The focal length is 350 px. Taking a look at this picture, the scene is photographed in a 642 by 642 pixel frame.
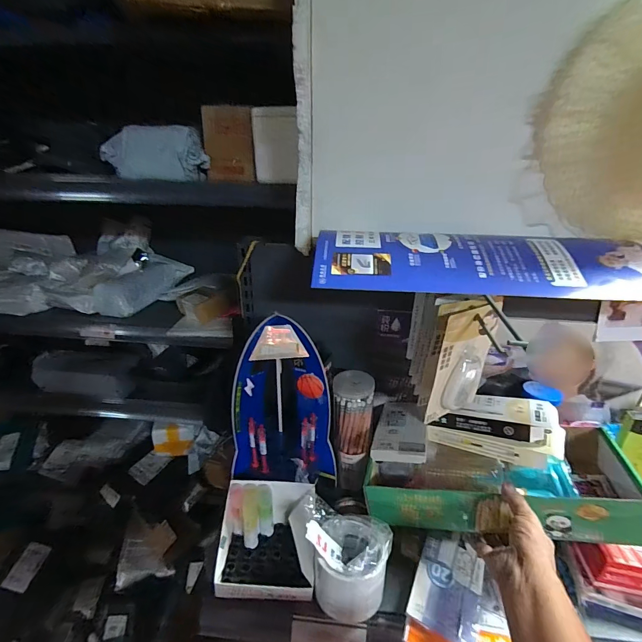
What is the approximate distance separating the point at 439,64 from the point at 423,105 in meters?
0.048

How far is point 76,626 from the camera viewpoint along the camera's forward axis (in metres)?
1.194

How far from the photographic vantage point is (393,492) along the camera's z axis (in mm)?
524

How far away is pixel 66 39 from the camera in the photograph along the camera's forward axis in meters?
0.737

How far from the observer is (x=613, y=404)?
0.643 metres

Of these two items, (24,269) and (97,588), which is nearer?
(24,269)

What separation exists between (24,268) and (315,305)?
0.886 metres

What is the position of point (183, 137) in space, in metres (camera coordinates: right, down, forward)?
(-0.275, -0.368, 0.711)

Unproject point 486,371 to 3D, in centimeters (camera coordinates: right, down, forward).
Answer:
(29.8, 9.1, 63.6)

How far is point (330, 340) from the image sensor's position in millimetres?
651

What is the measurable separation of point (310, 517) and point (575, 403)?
0.517 m

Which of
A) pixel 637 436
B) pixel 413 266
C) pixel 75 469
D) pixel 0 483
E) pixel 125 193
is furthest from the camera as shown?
pixel 0 483

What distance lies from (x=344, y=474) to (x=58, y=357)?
3.196ft

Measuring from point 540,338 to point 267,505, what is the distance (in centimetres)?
51.6

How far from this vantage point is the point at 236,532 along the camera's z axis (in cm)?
55.2

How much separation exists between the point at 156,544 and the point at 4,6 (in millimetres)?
1527

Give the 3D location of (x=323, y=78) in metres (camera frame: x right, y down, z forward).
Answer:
(0.003, -0.327, 0.478)

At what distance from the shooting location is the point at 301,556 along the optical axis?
49.1cm

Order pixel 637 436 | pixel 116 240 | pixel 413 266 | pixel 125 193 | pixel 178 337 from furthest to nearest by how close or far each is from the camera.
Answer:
1. pixel 116 240
2. pixel 125 193
3. pixel 178 337
4. pixel 637 436
5. pixel 413 266

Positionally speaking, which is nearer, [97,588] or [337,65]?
[337,65]

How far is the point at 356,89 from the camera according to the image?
48.9 centimetres

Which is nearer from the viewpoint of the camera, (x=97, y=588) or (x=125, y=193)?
(x=125, y=193)

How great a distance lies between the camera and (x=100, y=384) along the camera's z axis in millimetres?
1235
